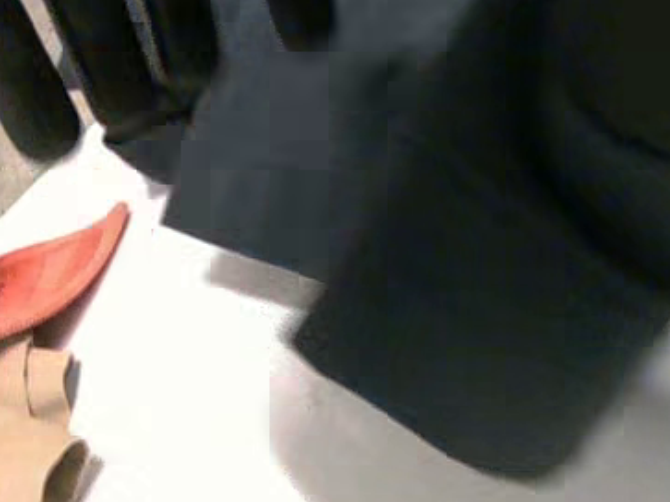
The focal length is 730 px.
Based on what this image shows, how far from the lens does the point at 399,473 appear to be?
19.0cm

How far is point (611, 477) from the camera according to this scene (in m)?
0.17

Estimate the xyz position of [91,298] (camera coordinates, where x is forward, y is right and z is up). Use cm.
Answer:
(36.1, -12.4, -2.4)

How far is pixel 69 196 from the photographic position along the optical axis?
53.6cm

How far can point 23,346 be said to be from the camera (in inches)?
12.19

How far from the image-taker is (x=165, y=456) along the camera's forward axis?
0.24 meters

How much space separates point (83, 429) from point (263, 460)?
0.10 metres

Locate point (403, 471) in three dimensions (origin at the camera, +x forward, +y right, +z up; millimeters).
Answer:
(190, 17, -56)

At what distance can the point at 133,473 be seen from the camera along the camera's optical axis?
0.24m

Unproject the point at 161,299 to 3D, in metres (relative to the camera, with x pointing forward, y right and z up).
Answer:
(0.316, -0.077, -0.021)

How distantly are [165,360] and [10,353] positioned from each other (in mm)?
79

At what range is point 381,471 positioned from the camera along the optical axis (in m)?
0.19

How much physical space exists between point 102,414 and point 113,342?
0.04m

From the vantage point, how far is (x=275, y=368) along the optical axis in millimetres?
238

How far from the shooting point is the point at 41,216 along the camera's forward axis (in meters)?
0.55

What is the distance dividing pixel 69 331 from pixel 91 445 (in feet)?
0.31
